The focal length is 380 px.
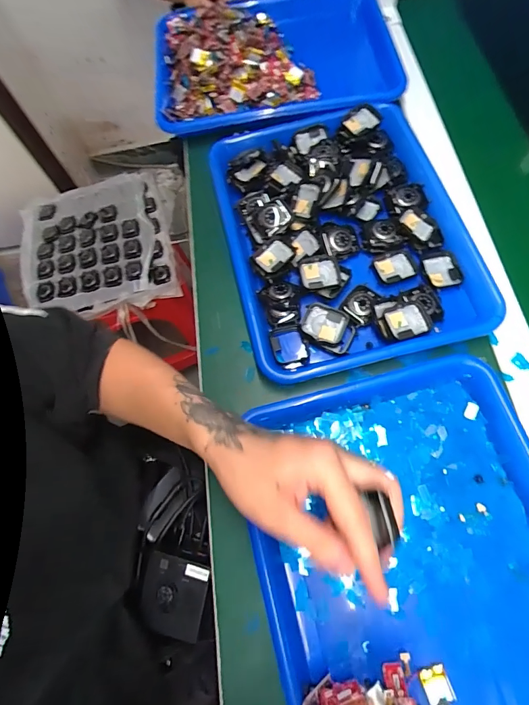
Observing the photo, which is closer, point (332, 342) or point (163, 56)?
point (332, 342)

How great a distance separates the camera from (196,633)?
388 millimetres

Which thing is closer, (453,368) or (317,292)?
(453,368)

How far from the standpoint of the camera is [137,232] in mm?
813

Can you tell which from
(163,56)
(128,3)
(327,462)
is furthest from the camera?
(128,3)

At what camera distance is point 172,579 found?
0.402 meters

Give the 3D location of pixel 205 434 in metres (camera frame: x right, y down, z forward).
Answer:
(-0.043, 0.060, 0.276)

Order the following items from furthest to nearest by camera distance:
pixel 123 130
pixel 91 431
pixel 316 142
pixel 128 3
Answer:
pixel 123 130 > pixel 128 3 > pixel 316 142 > pixel 91 431

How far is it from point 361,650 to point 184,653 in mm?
221

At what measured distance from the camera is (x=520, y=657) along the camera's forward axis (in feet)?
0.950

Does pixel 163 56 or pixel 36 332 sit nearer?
pixel 36 332

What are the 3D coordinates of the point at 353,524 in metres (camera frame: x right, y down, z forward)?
(0.054, 0.103, 0.227)

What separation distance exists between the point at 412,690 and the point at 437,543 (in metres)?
0.106

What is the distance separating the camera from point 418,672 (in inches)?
11.40

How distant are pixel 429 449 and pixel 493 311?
14.7cm

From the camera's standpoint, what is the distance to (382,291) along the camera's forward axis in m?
0.403

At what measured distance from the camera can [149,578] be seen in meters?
0.406

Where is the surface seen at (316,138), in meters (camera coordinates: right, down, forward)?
(0.065, -0.268, 0.477)

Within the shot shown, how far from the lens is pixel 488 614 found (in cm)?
30.4

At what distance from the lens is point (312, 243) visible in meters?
0.427

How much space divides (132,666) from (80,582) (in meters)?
0.097

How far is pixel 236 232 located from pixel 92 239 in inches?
20.03

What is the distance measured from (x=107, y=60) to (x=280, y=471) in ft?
4.625
